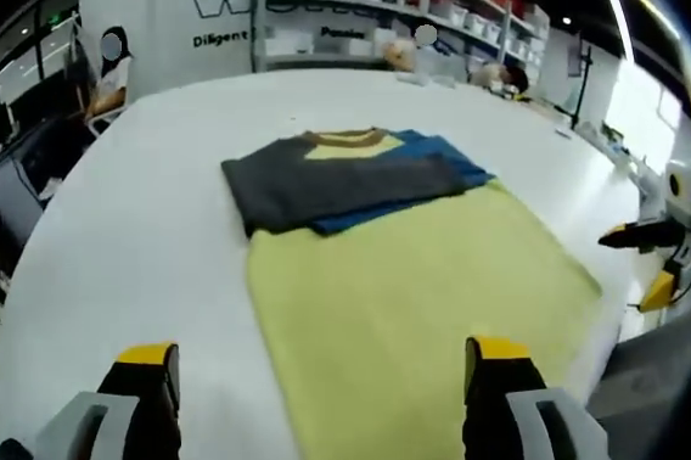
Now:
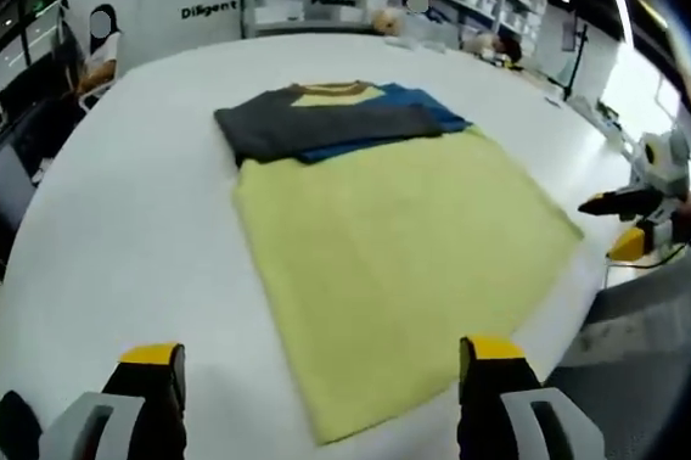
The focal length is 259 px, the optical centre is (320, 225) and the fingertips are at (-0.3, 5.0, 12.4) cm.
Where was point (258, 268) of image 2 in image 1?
[270, 353]
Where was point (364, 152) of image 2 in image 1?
[384, 219]
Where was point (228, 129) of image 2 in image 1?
[237, 189]
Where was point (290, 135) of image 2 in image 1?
[304, 199]
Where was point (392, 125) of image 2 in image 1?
[413, 184]
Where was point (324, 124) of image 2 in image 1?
[341, 185]
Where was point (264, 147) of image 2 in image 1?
[277, 215]
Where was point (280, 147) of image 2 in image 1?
[294, 215]
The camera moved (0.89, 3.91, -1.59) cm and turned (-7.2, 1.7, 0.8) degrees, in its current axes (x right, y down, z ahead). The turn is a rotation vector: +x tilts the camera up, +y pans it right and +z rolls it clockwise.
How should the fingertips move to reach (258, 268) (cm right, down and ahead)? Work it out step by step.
Match in image 1: (270, 353)
Lens distortion: too large to triangulate
Estimated depth ≈ 17.4 cm
Right of the camera = (x − centre x) × depth / focal length = (258 − 320) × 17.4 / 259 = -4.2 cm
Down from the camera = (y − centre y) × depth / focal length = (268 − 225) × 17.4 / 259 = 2.9 cm
Offset = (right, down, depth) − fingertips = (-4.2, 2.9, 17.4) − (-0.3, 5.0, 12.4) = (-3.9, -2.1, 5.0) cm
Is that point where the fingertips would close? no
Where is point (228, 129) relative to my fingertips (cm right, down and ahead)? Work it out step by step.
Match in image 1: (237, 189)
Lens distortion: too large to triangulate
Estimated depth ≈ 27.9 cm
Right of the camera ≈ -11.0 cm
Down from the camera ≈ -11.4 cm
Offset = (right, down, depth) − fingertips = (-11.0, -11.4, 27.9) − (-0.3, 5.0, 12.4) = (-10.7, -16.4, 15.5) cm
Is that point where the fingertips would close? no
